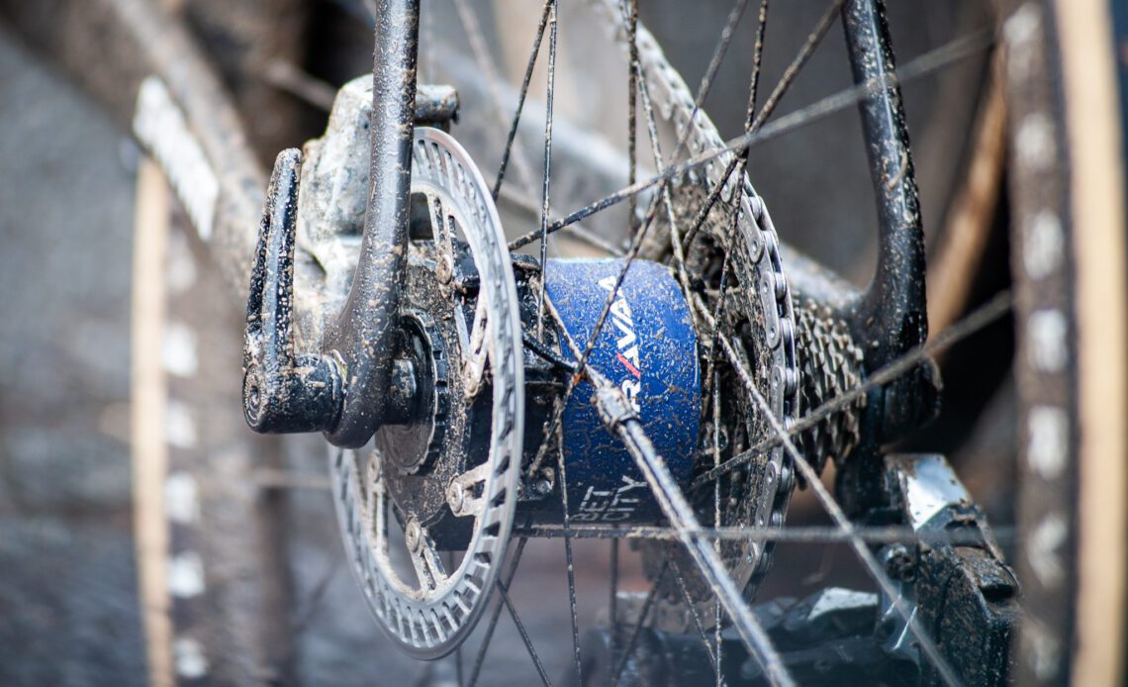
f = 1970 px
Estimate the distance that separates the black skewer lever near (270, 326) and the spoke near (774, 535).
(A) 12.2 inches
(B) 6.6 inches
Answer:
B
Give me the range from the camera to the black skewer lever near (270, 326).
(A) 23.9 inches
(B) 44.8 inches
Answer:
A
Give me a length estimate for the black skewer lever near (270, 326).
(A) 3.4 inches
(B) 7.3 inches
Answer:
A
